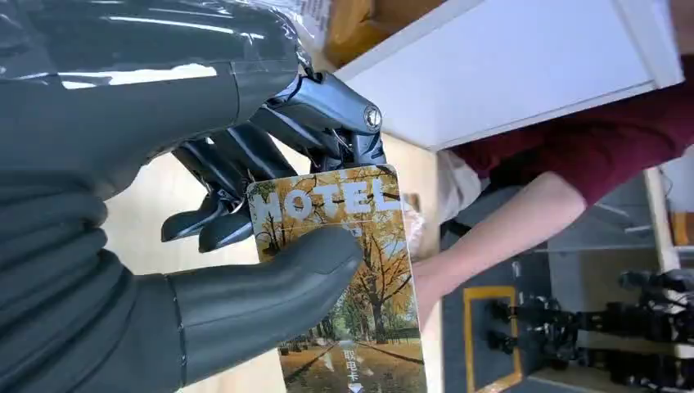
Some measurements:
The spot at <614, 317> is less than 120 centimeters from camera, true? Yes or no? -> no
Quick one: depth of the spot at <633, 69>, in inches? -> Close to 11.0 inches.
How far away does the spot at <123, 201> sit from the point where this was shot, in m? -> The spot at <123, 201> sits about 0.219 meters away.
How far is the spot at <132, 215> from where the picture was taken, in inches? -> Looks like 8.7 inches.
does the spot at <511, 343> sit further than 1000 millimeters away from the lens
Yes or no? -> yes
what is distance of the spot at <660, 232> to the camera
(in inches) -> It's about 72.7 inches away.
